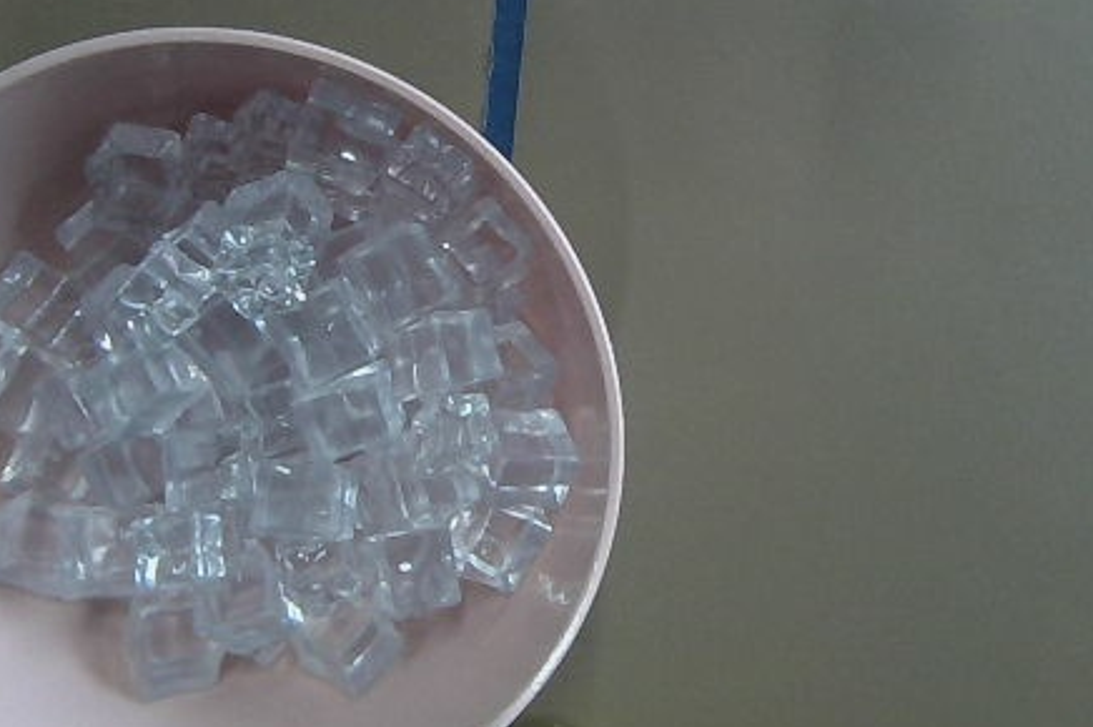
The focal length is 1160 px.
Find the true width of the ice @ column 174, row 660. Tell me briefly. Just about 2.3 centimetres.
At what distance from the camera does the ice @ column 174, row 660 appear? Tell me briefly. About 33.5 centimetres from the camera.
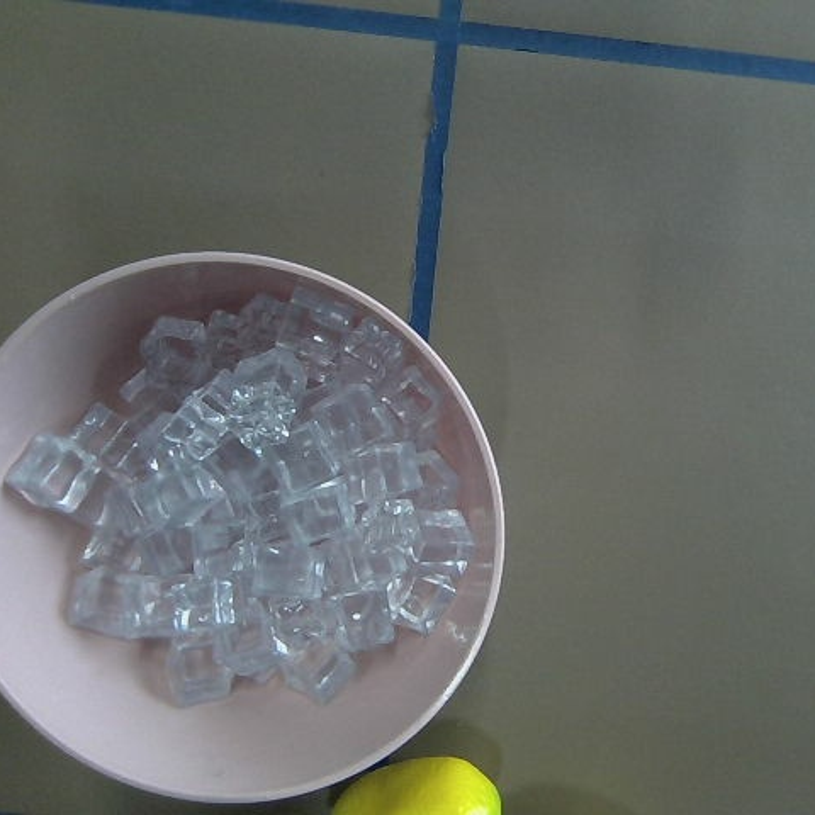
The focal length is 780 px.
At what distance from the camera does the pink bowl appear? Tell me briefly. About 31.7 centimetres from the camera.
